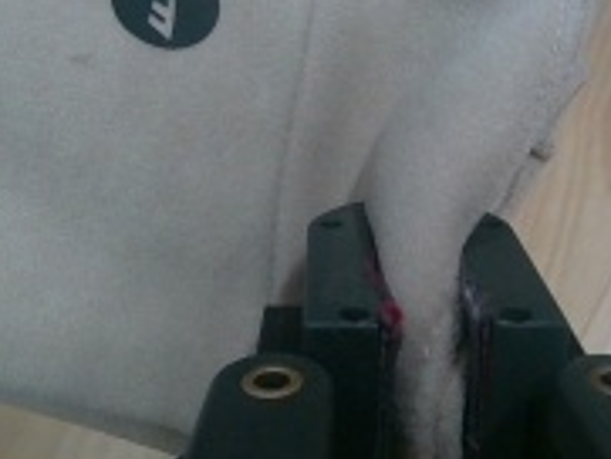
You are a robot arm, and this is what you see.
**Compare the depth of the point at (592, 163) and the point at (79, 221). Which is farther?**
Probably the point at (592, 163).

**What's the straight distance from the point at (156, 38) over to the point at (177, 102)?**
0.6 inches

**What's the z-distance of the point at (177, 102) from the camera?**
Somewhere near 5.7 inches.

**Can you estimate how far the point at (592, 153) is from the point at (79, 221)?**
Just about 6.2 inches.

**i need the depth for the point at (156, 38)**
6.0 inches from the camera.

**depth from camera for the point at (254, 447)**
I'd estimate 2.5 inches.

